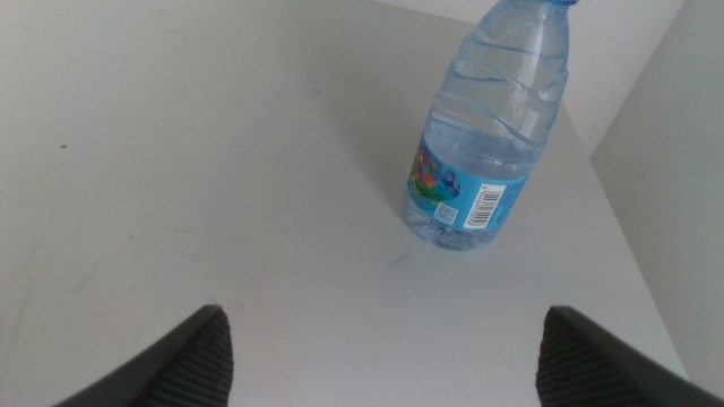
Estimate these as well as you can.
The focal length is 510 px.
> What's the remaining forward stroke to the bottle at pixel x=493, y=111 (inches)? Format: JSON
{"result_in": 6.0}
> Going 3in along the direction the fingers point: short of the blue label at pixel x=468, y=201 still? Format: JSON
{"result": true}
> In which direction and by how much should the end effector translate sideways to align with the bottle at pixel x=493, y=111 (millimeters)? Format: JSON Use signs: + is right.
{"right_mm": 58}
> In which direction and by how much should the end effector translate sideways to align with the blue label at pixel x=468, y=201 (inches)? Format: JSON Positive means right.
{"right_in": 2.0}
